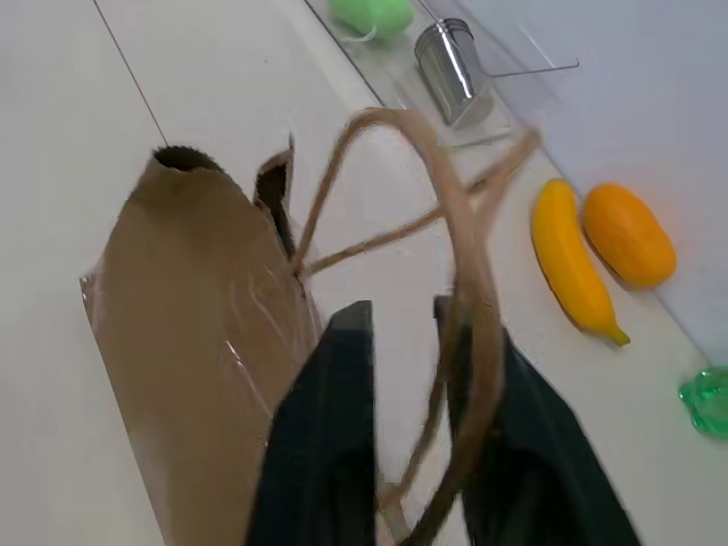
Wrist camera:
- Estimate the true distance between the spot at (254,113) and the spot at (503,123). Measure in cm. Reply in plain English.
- The spot at (254,113) and the spot at (503,123) sit about 29.6 cm from each other.
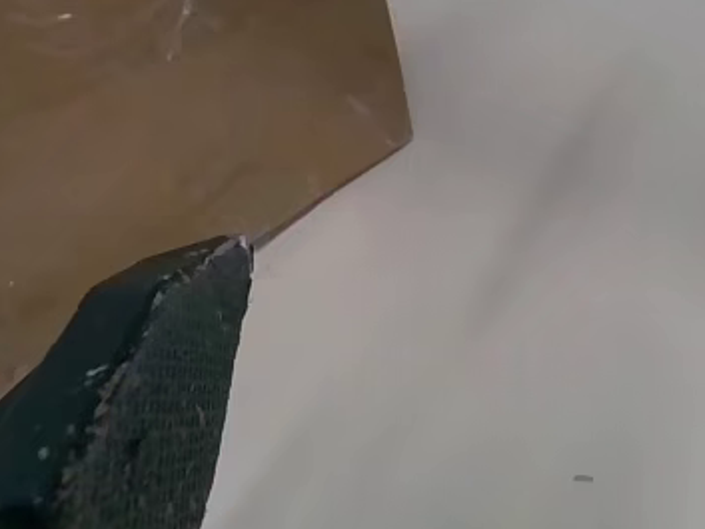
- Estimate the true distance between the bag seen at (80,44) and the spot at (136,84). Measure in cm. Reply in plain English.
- The bag seen at (80,44) and the spot at (136,84) sit about 2.1 cm from each other.
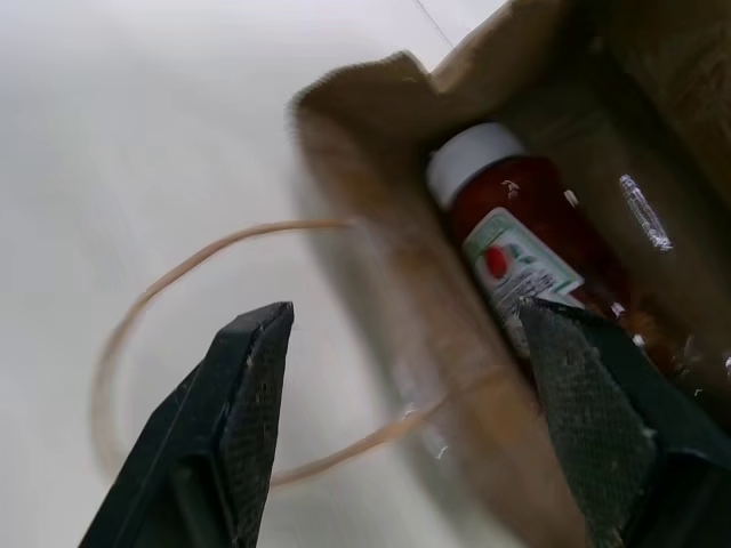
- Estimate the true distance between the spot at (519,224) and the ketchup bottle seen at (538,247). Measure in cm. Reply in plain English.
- The spot at (519,224) and the ketchup bottle seen at (538,247) sit about 1.2 cm from each other.
